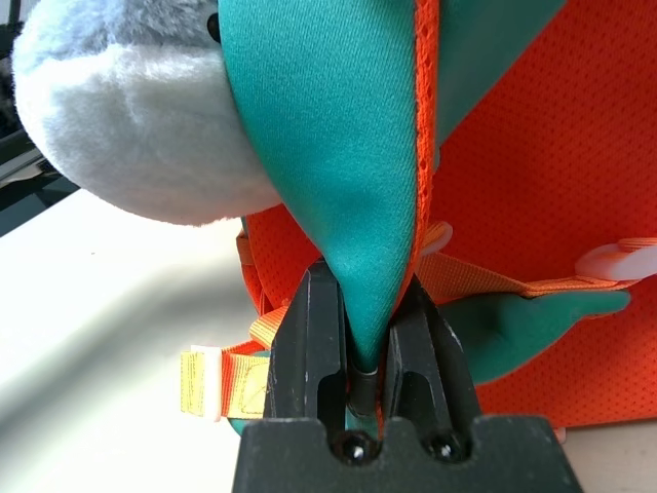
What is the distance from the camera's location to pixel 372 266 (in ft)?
0.295

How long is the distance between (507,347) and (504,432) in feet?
0.285

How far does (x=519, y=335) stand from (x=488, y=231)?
47mm

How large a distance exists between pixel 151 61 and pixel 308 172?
1.94 inches

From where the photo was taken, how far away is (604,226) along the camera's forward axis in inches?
6.44

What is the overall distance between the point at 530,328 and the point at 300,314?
0.094 m

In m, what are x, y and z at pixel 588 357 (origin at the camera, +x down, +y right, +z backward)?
(0.046, 0.109, -0.164)

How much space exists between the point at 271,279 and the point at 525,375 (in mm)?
110

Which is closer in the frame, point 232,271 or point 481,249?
point 481,249

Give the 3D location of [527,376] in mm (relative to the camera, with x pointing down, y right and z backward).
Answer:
(53, 83, -163)

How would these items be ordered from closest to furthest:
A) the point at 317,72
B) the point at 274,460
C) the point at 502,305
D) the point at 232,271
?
the point at 274,460 → the point at 317,72 → the point at 502,305 → the point at 232,271

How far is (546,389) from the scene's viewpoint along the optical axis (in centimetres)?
16.8

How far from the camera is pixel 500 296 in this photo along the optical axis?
0.478 feet

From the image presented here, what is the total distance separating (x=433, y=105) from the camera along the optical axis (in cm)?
7.8

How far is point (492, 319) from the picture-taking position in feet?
0.468

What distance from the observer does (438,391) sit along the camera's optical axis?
7.4 centimetres

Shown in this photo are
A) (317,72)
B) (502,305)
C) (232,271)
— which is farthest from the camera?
(232,271)

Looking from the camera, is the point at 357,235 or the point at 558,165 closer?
the point at 357,235

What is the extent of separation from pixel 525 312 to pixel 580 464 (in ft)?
0.268

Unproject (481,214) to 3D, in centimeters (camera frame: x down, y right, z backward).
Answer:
(-1.3, 6.6, -16.7)

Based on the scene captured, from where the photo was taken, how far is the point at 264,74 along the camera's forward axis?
0.275ft

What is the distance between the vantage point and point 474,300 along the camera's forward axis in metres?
0.148
